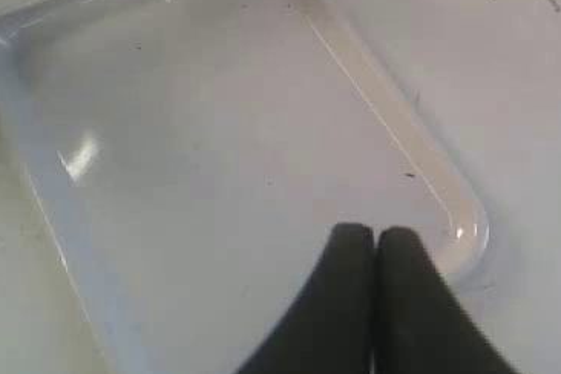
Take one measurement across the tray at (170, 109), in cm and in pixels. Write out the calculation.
Physical span ≈ 20.3 cm
Edges: (54, 238), (384, 71)
Apparent span = sqrt((384 - 54)^2 + (238 - 71)^2) = 370 px
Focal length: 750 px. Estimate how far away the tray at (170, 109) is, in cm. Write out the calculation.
Distance = focal length * physical span / apparent span = 750 * 20.3 / 370 = 41.1 cm
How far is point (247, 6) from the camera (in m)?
0.484
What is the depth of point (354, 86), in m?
0.456
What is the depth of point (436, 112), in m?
0.450
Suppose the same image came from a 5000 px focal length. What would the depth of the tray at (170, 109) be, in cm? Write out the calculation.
Distance = focal length * physical span / apparent span = 5000 * 20.3 / 370 = 274.3 cm
